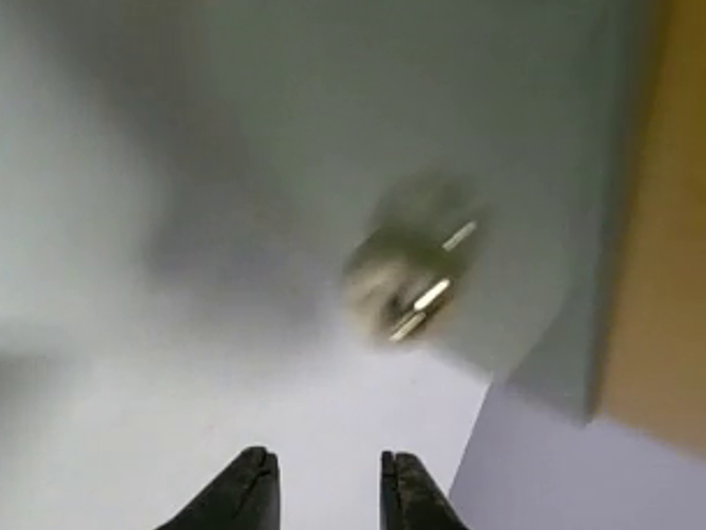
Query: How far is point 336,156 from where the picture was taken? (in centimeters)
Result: 15.9 cm
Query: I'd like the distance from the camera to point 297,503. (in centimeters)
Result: 35.5 cm
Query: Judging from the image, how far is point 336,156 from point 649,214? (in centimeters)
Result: 5.5 cm
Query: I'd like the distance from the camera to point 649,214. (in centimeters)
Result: 12.9 cm
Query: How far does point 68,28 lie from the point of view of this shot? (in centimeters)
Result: 16.1 cm
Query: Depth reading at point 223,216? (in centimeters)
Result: 23.1 cm
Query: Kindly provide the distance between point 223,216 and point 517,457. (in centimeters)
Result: 50.2 cm
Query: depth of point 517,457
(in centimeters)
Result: 68.1 cm
